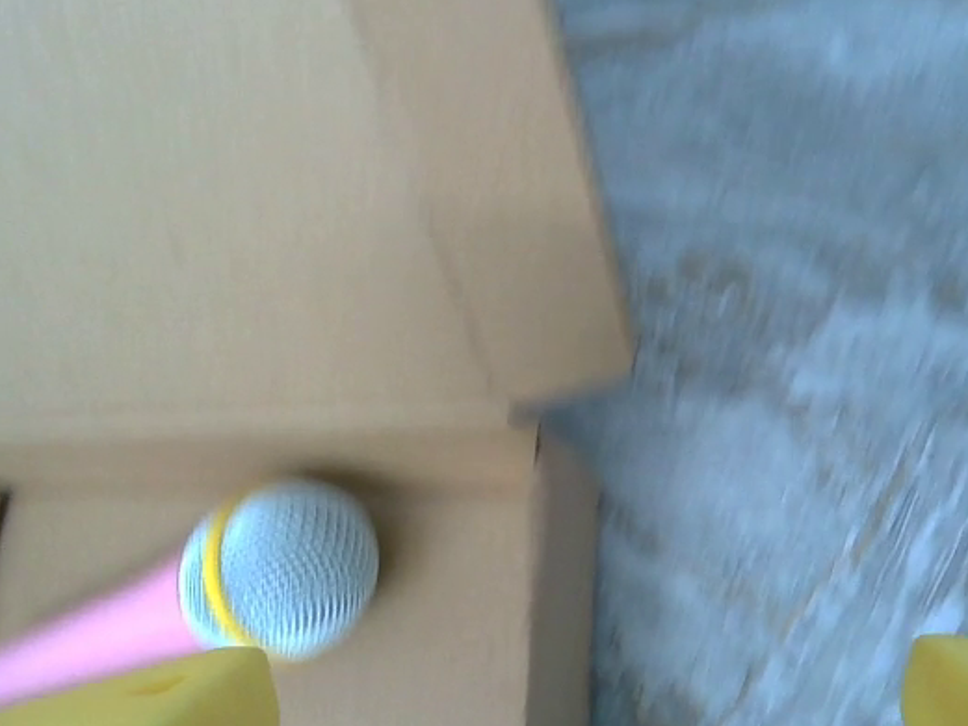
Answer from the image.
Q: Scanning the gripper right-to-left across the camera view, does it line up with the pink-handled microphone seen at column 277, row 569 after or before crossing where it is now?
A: after
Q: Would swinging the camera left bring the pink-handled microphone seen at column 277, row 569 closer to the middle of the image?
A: yes
